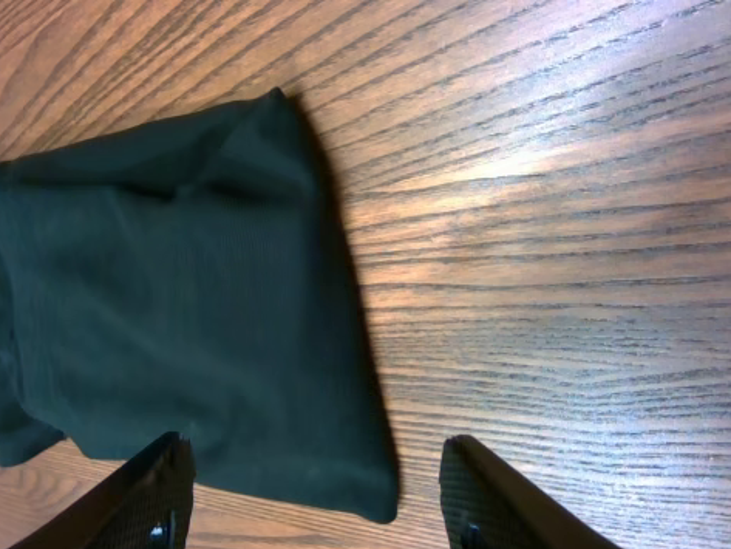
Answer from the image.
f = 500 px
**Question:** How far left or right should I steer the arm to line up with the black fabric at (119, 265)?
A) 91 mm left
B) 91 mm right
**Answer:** A

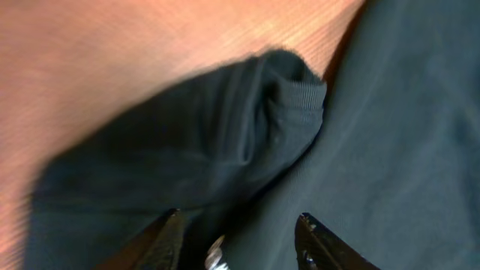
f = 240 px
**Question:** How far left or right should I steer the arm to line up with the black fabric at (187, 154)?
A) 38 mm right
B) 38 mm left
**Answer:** B

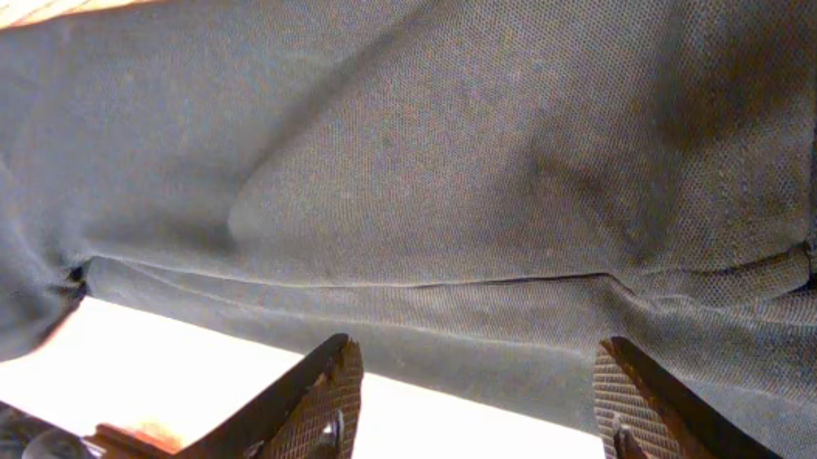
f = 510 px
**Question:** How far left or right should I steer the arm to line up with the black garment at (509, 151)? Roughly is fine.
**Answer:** 9 mm right.

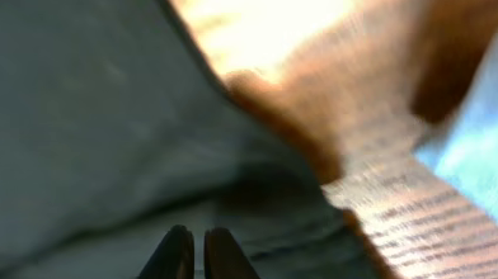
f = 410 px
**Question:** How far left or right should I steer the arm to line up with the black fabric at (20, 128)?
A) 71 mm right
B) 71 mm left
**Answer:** B

